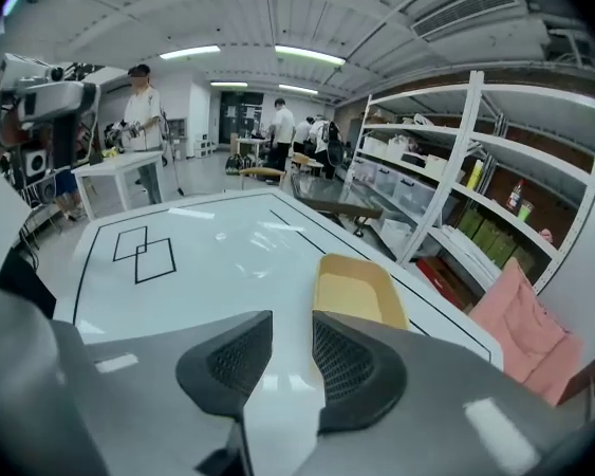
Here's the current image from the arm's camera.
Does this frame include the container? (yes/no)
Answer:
yes
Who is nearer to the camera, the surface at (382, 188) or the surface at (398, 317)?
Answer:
surface at (398, 317)
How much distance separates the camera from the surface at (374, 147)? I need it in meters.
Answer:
2.23
